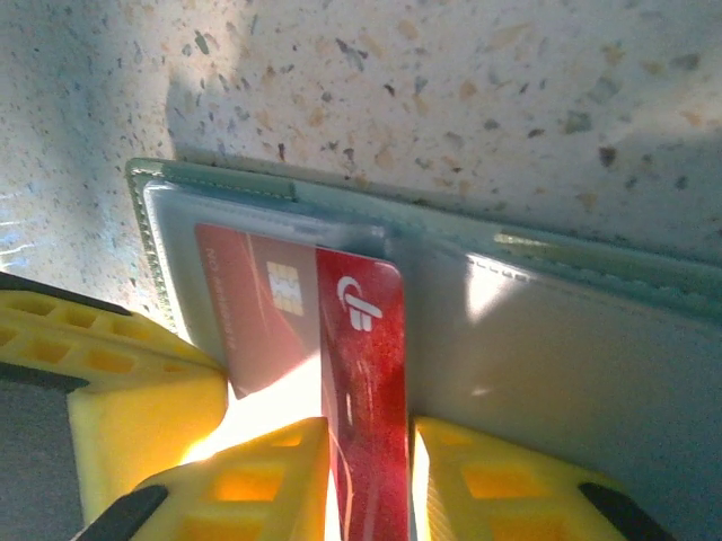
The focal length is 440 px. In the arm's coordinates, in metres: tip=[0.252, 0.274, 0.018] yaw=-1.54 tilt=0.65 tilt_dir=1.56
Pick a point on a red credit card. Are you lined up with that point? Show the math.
Red credit card: at (362, 339)
Going straight down, the gripper lands at: (369, 438)
Offset right in the picture ≈ 0.001 m
Offset up in the picture ≈ 0.025 m
Picture right, in the arm's axes = (cos(yaw), sin(yaw)) = (cos(-1.54), sin(-1.54)) = (0.031, -1.000)
Picture up, in the arm's axes = (-sin(yaw), cos(yaw)) = (1.000, 0.031)
Move = offset right · picture right + offset up · picture up = 0.001 · (0.031, -1.000) + 0.025 · (1.000, 0.031) = (0.025, 0.000) m
New position = tip + move = (0.252, 0.274) + (0.025, 0.000) = (0.277, 0.274) m
Distance to move = √(0.025² + 0.000²) = 0.025 m
Lined up (within 0.02 m)? 0.025 ≥ 0.02, so no
